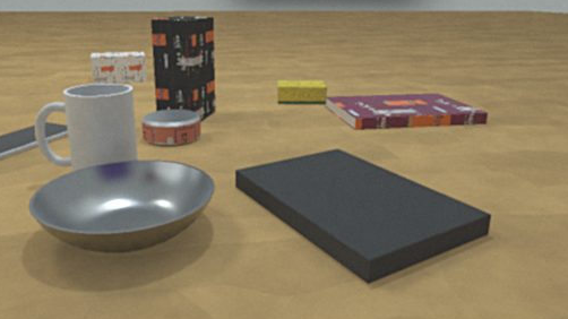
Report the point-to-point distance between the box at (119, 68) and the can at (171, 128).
516 millimeters
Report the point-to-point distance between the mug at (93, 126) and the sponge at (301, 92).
498 millimeters
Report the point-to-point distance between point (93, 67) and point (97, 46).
794 millimeters
